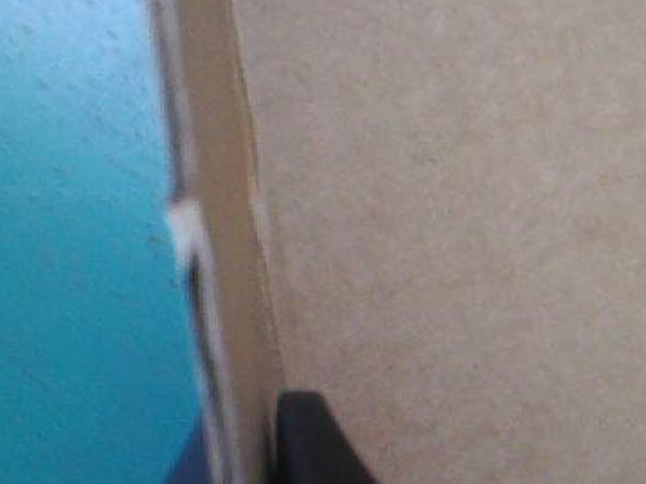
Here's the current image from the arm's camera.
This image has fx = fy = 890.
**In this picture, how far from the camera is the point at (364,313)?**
32.9 cm

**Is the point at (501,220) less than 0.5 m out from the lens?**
yes

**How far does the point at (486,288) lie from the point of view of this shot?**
31.9 cm

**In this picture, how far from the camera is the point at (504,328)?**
31.7 cm

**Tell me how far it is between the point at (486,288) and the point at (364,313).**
4.5 cm

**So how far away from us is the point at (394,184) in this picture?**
32.9 cm

